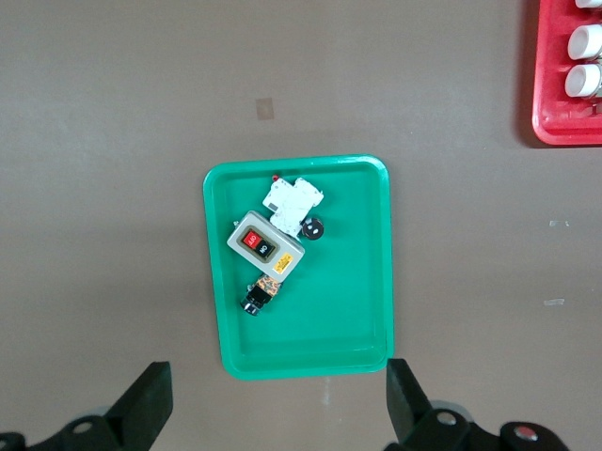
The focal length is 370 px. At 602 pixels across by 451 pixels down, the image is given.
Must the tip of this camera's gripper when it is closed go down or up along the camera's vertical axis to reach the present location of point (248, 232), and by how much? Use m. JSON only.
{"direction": "up", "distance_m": 0.058}

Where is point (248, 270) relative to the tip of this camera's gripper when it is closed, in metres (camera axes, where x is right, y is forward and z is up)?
(-0.074, 0.394, 0.000)

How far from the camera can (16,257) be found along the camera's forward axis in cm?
55.9

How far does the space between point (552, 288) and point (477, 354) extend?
6.18 inches

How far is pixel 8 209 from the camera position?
546mm

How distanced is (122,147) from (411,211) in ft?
1.437

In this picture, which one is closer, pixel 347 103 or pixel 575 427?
pixel 347 103

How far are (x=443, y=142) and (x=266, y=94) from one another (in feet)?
0.873

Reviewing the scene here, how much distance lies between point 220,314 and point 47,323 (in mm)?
290

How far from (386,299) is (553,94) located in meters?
0.381

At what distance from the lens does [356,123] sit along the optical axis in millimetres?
527

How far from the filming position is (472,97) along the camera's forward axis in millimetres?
522

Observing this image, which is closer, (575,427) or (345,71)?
(345,71)

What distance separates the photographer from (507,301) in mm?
574

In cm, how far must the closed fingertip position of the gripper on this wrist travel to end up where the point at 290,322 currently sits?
41.9

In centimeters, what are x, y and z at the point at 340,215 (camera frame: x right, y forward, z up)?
(5.4, 54.6, 2.1)

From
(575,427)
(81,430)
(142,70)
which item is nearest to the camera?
(81,430)

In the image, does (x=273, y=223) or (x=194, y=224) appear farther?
(x=194, y=224)

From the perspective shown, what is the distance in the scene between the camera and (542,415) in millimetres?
608

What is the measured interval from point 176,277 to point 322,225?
24.5cm

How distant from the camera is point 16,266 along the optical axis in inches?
22.08

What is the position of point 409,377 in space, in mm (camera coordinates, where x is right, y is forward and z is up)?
(38, 132, -54)

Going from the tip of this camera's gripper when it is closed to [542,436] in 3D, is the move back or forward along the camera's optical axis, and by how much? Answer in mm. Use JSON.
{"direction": "back", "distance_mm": 72}

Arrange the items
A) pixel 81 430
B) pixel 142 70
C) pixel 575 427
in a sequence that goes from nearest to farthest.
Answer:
pixel 81 430 → pixel 142 70 → pixel 575 427

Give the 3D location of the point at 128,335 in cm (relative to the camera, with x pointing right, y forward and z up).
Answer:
(-28.2, 58.1, -17.1)

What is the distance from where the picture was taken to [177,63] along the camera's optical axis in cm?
51.2

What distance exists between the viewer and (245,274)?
22.06 inches
